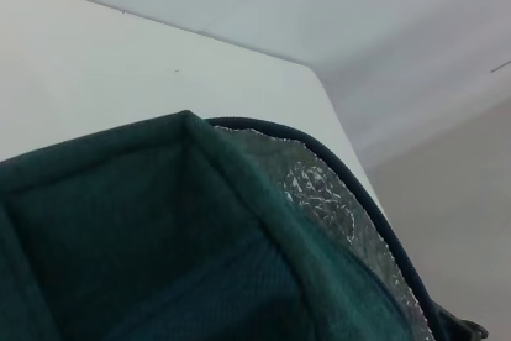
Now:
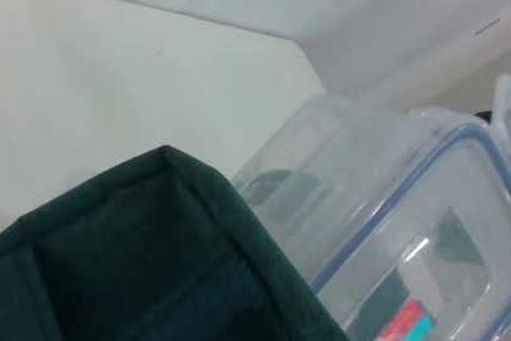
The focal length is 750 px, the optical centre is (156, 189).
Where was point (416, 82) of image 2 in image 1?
[433, 116]
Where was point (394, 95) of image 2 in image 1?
[410, 128]
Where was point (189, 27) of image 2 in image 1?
[209, 48]
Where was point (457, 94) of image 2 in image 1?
[474, 131]
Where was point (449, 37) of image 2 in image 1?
[468, 75]
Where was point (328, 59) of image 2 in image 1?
[346, 89]
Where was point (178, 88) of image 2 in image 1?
[193, 106]
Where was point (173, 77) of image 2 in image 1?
[189, 95]
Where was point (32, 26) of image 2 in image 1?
[57, 38]
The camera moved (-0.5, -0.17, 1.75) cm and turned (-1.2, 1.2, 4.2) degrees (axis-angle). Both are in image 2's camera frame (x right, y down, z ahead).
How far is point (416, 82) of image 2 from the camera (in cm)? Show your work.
Same point in image 1: (433, 116)
Lens distortion: small
Without the rotation = (433, 116) rotated by (1.2, -1.2, -4.2) degrees = (409, 81)
Parallax in x = 409 - 416 = -7 px, too small to triangulate
Depth ~ 132.3 cm
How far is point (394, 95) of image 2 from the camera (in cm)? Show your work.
Same point in image 1: (410, 128)
Lens distortion: small
Without the rotation = (410, 128) rotated by (1.2, -1.2, -4.2) degrees = (387, 95)
Parallax in x = 387 - 394 = -7 px, too small to triangulate
Depth ~ 135.6 cm
